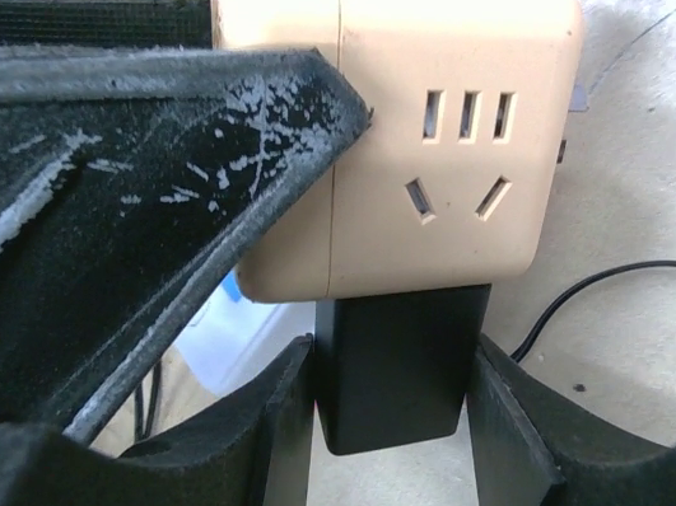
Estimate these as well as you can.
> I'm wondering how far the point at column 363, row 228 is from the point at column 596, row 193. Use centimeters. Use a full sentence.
The point at column 363, row 228 lies at a distance from the point at column 596, row 193 of about 8.6 centimeters.
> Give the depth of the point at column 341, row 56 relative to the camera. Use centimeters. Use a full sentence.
From the lens, the point at column 341, row 56 is about 7.9 centimeters away.
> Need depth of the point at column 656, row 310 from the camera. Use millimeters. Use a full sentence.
Looking through the camera, the point at column 656, row 310 is about 135 millimeters away.
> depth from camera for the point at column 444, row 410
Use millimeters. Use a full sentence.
The point at column 444, row 410 sits 129 millimeters from the camera.
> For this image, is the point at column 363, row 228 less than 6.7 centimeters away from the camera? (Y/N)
N
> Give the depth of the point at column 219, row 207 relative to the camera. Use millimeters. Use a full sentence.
From where the picture was taken, the point at column 219, row 207 is about 74 millimeters away.
